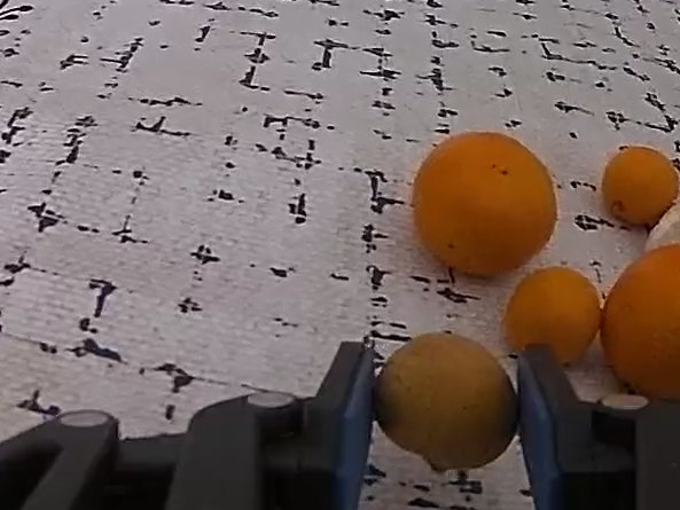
**If the image were flipped left-to-right, on which side of the small orange at [550, 310] would the tan round fruit at [443, 387] be, right or left?
1: right
2: left**
1: right

**Someone named the side of the small orange at [550, 310] that the tan round fruit at [443, 387] is on and got it right. Which side did they name, left or right?
1: left
2: right**
1: left

**Turning the image 90 degrees counterclockwise, in which half would the orange fruit at [481, 186] land, bottom or top?
1: bottom
2: top**
2: top

**Does the tan round fruit at [443, 387] fail to be farther from the camera than the small orange at [550, 310]?
1: yes
2: no**
1: yes

